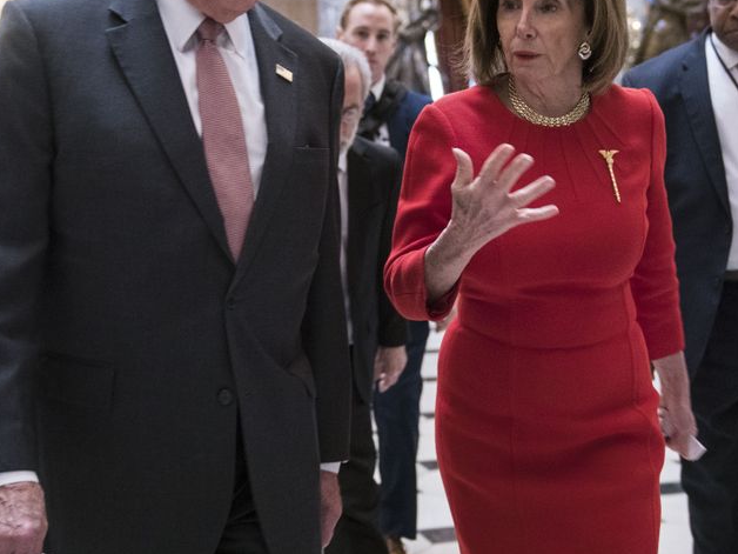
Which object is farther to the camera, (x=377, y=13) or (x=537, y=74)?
(x=377, y=13)

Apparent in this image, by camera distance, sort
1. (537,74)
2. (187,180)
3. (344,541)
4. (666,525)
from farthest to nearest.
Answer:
1. (666,525)
2. (344,541)
3. (537,74)
4. (187,180)

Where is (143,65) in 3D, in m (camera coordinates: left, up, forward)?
(0.31, 0.30, 1.78)

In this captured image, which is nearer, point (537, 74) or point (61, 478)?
point (61, 478)

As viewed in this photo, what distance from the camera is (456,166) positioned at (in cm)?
209

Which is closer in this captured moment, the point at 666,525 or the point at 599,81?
the point at 599,81

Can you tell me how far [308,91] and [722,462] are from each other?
1.70m

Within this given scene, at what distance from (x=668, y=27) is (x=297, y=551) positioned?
10.7 m

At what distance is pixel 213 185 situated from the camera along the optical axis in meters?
1.79

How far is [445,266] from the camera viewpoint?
80.5 inches

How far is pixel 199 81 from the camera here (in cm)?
183

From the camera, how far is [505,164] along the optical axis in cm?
203

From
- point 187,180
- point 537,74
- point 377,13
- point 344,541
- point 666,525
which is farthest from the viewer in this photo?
point 666,525

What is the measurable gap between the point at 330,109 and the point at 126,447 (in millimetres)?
616

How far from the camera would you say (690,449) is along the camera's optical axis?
2.60 metres

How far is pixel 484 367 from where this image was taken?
2.25 metres

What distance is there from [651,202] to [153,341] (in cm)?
106

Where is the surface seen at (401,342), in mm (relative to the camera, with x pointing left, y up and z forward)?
(-89, -180, 3506)

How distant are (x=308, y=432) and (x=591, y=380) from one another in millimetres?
563

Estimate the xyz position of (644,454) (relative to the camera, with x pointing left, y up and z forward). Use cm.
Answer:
(-49, -31, 225)

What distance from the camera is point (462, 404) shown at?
230 centimetres

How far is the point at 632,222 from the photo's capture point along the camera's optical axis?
2.22 meters

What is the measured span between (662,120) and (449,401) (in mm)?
656
